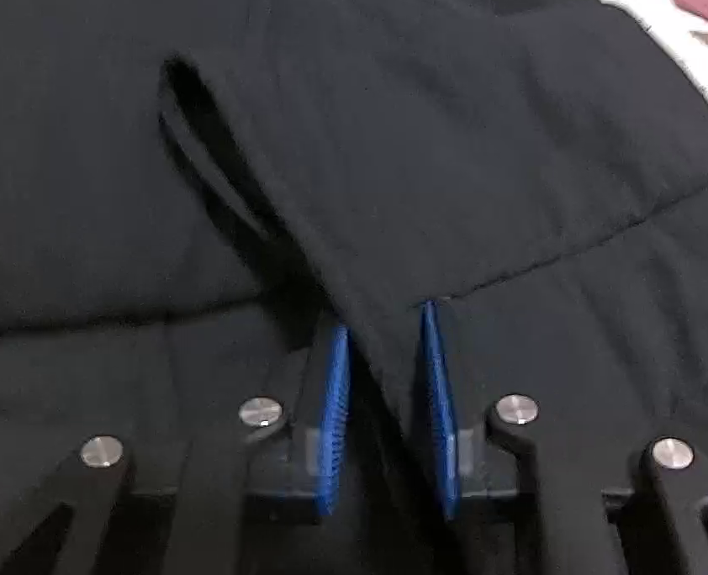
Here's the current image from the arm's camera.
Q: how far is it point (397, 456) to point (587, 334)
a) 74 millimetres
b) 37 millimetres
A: a
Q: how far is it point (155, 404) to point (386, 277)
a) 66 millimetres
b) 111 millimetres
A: a
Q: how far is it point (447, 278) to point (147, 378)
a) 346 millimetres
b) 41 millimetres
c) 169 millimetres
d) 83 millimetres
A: d
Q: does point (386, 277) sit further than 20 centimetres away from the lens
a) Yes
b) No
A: b
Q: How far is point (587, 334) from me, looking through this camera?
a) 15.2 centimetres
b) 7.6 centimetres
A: a
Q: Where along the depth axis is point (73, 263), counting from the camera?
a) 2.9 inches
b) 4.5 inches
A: b
